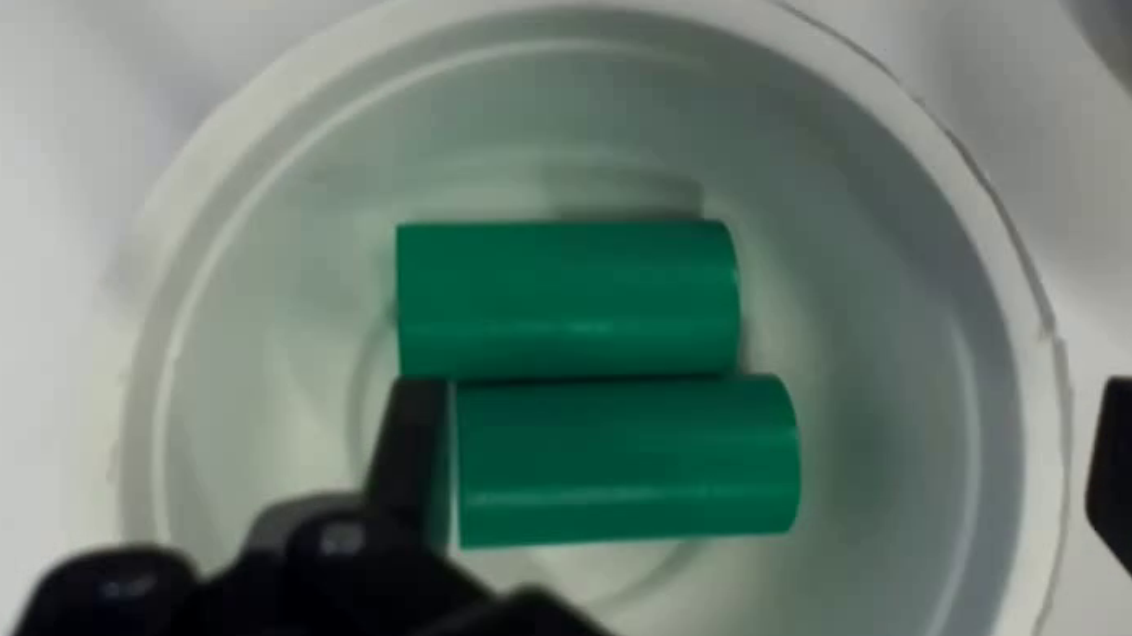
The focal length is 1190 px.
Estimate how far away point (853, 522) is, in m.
0.229
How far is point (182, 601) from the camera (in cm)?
10.5
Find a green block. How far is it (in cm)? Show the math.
Position in the image: (625, 459)
Edge pixels: (624, 383), (629, 539)
Size in the image = √((629 - 624)² + (539 - 383)²) = 156 px
True size ≈ 2.8 cm
Depth = focal length · true size / size in the image = 1190 · 2.8 / 156 = 21.4 cm
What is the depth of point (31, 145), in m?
0.228
